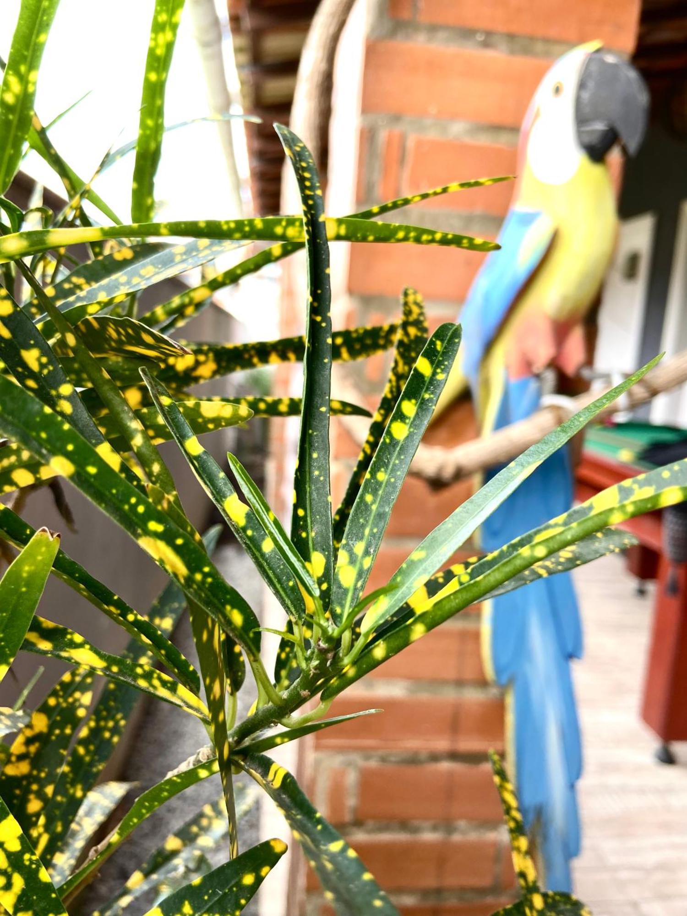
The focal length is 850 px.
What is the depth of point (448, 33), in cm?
81.4
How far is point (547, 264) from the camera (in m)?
0.808
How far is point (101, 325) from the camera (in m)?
0.428
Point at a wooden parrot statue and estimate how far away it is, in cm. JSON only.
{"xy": [506, 388], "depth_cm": 86.2}
